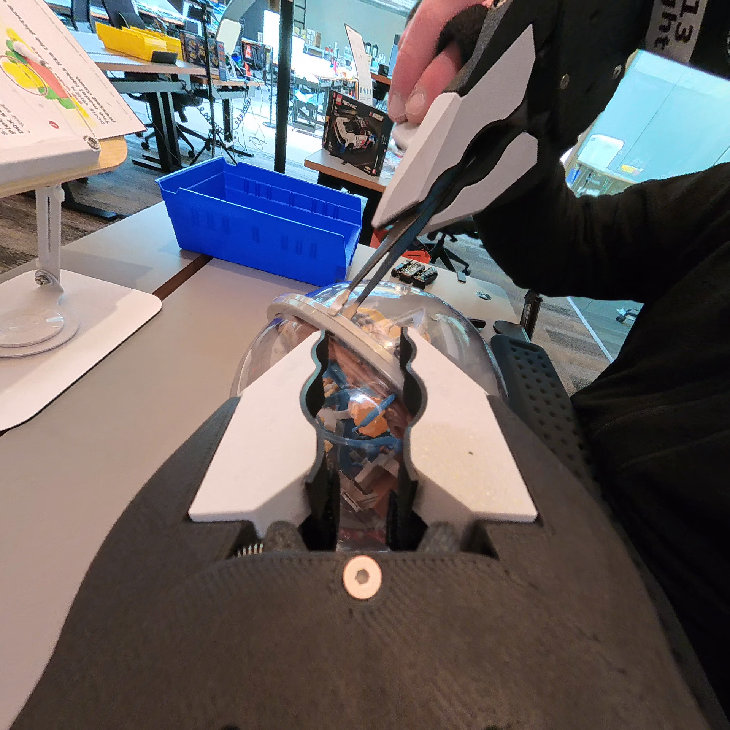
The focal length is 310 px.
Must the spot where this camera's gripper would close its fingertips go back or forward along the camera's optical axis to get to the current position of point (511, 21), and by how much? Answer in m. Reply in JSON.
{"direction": "back", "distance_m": 0.024}

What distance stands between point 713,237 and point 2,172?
24.90 inches

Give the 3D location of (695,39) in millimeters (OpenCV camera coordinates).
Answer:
(145, -143, 134)

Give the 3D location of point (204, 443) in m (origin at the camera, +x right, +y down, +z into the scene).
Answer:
(-0.041, 0.020, 0.078)

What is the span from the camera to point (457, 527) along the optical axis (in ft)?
0.207

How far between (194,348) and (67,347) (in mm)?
118

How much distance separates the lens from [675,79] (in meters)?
2.827

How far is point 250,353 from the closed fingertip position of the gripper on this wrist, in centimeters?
7.4

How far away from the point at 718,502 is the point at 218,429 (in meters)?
0.379

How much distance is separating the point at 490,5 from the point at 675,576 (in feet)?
1.440

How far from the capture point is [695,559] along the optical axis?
0.856ft

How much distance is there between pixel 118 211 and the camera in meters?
1.988

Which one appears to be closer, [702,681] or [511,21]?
[511,21]

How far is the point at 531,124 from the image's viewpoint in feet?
0.549

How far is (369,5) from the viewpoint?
186.37 inches

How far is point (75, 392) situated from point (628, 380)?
1.978ft

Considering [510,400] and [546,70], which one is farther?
[510,400]

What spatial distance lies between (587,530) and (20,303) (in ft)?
1.738

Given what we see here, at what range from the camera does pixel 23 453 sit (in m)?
0.250

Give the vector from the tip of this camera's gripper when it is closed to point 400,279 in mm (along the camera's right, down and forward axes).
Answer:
(72, -160, 476)

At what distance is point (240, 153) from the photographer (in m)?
3.454

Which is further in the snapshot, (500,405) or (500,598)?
(500,405)

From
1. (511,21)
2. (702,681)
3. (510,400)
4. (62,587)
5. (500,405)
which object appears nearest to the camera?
(500,405)

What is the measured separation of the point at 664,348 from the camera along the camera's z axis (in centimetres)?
33.6

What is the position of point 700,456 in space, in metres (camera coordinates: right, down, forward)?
(0.293, 0.080, 0.267)

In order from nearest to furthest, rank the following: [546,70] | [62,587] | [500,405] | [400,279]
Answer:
[500,405]
[546,70]
[62,587]
[400,279]

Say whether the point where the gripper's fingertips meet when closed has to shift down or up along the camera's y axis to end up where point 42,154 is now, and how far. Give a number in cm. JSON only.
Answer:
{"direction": "up", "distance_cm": 15.3}
